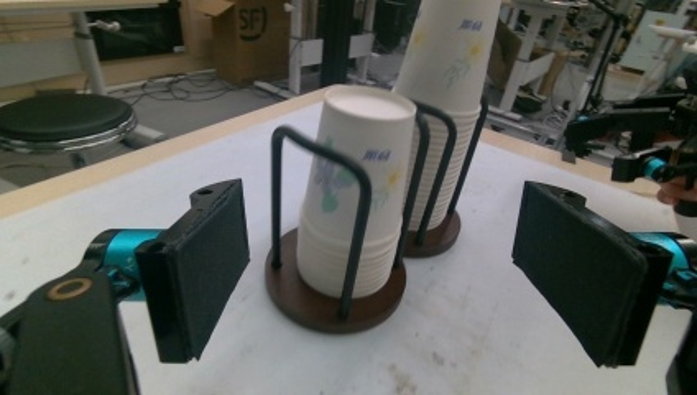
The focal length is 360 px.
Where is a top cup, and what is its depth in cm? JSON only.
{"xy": [441, 78], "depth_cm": 25.1}
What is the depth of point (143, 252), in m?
0.066
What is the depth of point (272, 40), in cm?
248.2
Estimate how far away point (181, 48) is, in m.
2.534
